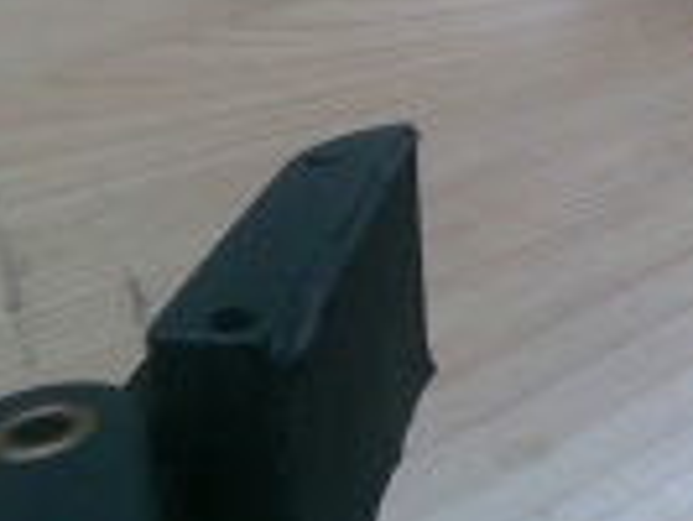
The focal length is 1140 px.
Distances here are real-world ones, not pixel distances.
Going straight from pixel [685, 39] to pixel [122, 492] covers 221 mm.
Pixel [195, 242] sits 242 mm from the camera.
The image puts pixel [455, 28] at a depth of 266 mm.
